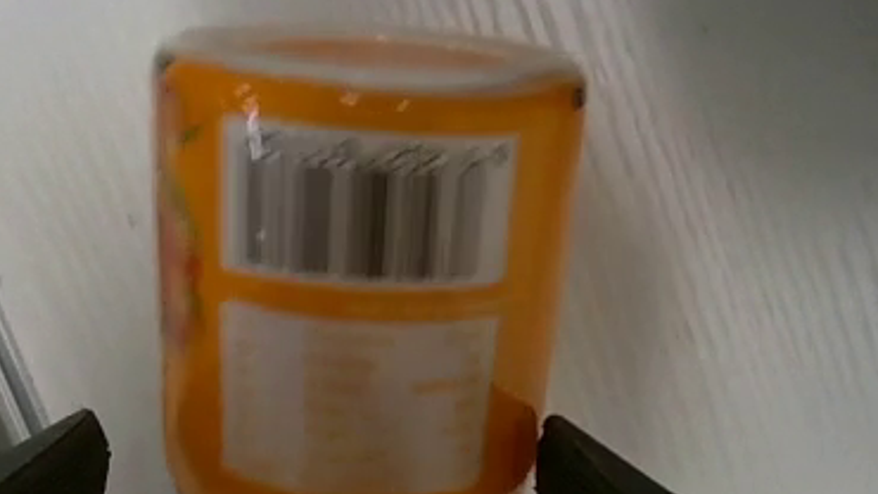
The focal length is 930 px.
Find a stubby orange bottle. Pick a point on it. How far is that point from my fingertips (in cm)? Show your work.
Where the fingertips would meet: at (317, 438), depth ≈ 14.9 cm
Stubby orange bottle: at (364, 188), depth ≈ 11.3 cm
Forward = object depth - fingertip depth = 11.3 - 14.9 = -3.6 cm
Right of the fingertips ≈ 0.7 cm
Down from the fingertips ≈ -3.4 cm
Straight-line distance = √(forward² + right² + down²) = √((-3.6)² + 0.7² + (-3.4)²) = 5.0 cm
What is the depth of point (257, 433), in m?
0.126
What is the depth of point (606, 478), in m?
0.117
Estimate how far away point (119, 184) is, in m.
0.189
